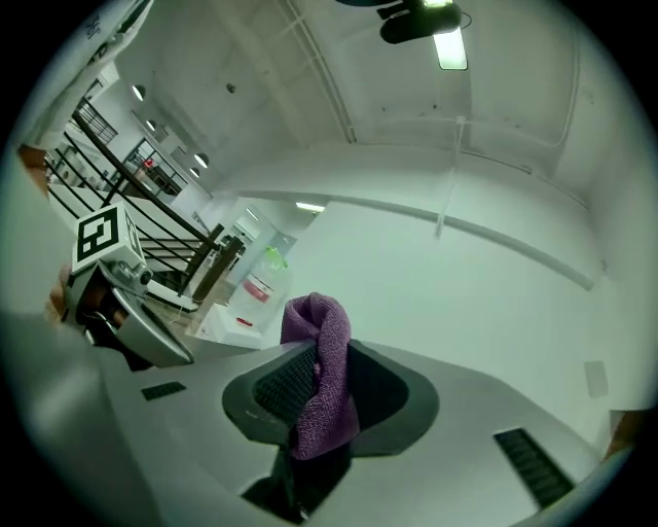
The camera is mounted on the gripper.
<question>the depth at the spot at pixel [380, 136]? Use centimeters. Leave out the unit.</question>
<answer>164.4</answer>
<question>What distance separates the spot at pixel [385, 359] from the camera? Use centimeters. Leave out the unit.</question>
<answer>7.6</answer>
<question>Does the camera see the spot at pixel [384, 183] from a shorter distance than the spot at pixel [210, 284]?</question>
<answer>Yes</answer>
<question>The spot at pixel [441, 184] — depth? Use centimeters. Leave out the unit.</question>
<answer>100.7</answer>
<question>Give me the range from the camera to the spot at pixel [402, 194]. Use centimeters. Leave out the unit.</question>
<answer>111.0</answer>
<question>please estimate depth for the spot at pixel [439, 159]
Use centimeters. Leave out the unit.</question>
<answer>116.7</answer>
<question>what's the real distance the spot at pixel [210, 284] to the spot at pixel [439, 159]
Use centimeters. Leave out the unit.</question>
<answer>321.2</answer>
